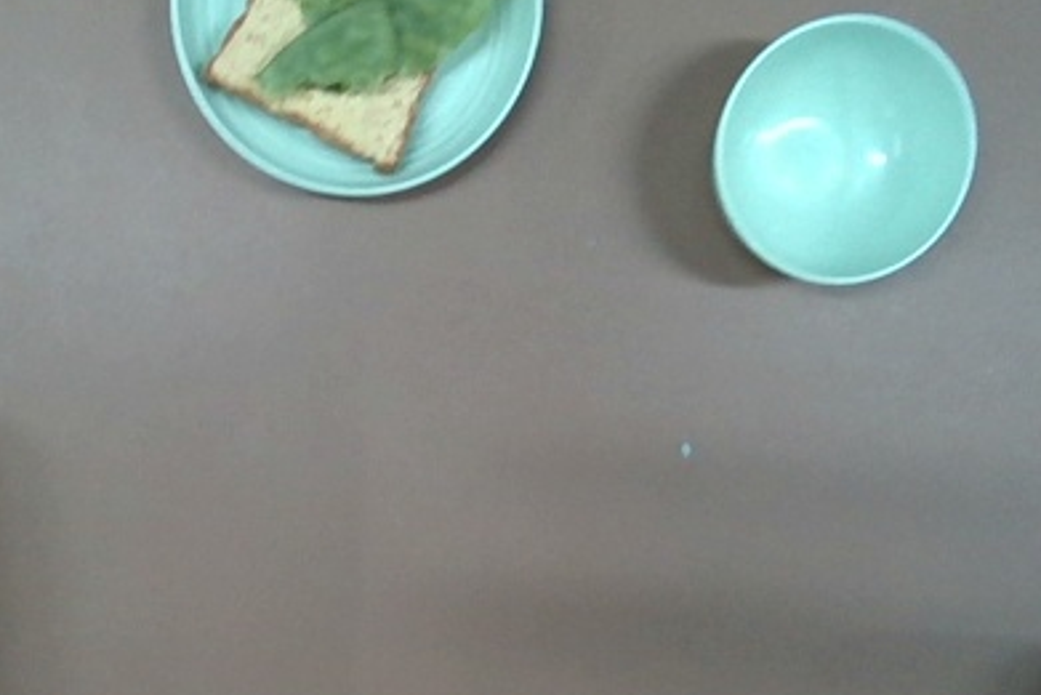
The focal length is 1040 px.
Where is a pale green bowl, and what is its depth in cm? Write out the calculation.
Location: (845, 158)
Opposite edges: (845, 17), (845, 283)
Apparent size = 283 - 17 = 266 px
True size: about 13.7 cm
Distance = focal length * true size / apparent size = 1040 * 13.7 / 266 = 53.6 cm
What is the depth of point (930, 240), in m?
0.541
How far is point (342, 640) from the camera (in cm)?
63.3
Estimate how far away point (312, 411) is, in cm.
61.1
